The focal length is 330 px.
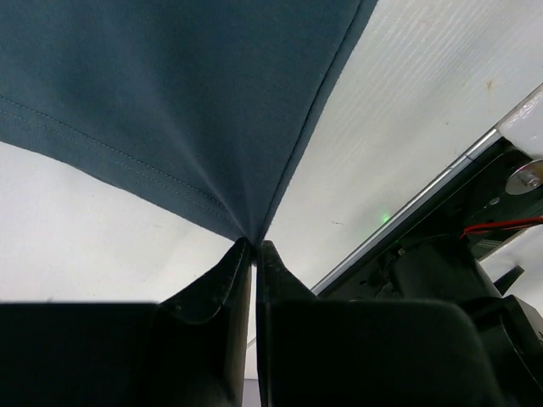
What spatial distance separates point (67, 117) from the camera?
0.161m

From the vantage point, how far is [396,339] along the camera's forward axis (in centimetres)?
3.2

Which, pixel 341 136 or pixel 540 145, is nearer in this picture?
pixel 341 136

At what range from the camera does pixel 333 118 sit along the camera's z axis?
0.572ft

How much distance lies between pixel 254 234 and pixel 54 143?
0.115 m

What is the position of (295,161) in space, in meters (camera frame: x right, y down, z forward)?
(0.016, -0.027, 0.189)

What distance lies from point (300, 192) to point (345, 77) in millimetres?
75

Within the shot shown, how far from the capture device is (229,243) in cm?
23.7

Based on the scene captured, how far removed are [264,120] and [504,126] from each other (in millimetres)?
141

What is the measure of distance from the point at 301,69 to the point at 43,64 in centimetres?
11.3

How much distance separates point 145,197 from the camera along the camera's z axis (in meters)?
0.198

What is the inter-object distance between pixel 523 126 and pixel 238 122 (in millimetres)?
166

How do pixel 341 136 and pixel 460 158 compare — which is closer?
pixel 341 136

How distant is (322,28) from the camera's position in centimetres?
14.2

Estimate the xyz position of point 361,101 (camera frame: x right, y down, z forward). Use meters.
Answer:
(0.048, -0.055, 0.169)

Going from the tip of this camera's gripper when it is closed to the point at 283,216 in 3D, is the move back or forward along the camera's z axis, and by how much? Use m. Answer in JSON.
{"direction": "forward", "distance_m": 0.074}

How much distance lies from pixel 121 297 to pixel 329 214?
0.590ft

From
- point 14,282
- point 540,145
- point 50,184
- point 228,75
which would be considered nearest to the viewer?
point 228,75

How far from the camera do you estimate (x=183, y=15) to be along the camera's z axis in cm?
13.2

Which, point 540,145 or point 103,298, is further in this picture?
point 103,298

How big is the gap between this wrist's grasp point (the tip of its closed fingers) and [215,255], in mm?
103

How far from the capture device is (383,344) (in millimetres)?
32

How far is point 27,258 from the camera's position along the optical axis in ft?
0.731

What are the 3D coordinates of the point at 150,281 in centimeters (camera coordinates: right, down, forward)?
(-9.1, 5.6, 25.8)

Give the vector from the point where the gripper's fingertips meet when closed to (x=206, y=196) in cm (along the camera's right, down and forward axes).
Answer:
(-3.1, -2.5, 5.2)

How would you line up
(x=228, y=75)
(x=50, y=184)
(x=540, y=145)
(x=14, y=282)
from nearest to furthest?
(x=228, y=75) → (x=50, y=184) → (x=540, y=145) → (x=14, y=282)

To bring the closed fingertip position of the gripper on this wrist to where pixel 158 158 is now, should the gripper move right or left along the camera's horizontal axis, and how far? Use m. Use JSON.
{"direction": "left", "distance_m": 0.055}
